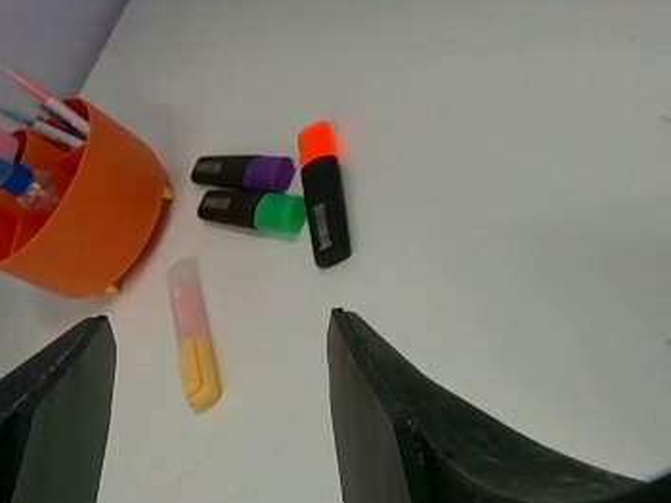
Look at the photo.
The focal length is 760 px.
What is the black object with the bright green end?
It looks like a highlighter with a green cap.
What depth would a depth sensor at the camera report for the orange holder at (81, 207) in m? Format: JSON
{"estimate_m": 0.522}
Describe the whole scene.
A pale tabletop is seen from above, with several markers lying on it and a desk organizer to the left. The dark fingers of a gripper reach in from the bottom of the picture.
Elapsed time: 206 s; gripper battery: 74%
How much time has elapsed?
206 seconds have elapsed.
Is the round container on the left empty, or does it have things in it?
It has things in it, including some pens.
